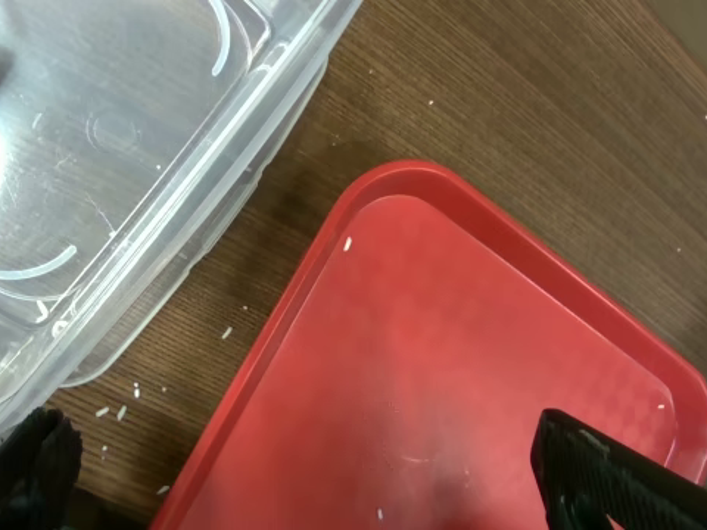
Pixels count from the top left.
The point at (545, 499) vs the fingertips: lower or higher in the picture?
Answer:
Lower
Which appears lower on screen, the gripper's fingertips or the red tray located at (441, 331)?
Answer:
The gripper's fingertips
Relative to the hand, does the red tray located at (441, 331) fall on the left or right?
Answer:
right
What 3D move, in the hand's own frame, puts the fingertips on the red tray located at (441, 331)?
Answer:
Right by 2.7 in, then down by 2.6 in, then forward by 5.3 in
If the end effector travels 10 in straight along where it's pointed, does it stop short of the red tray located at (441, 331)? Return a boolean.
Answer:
False
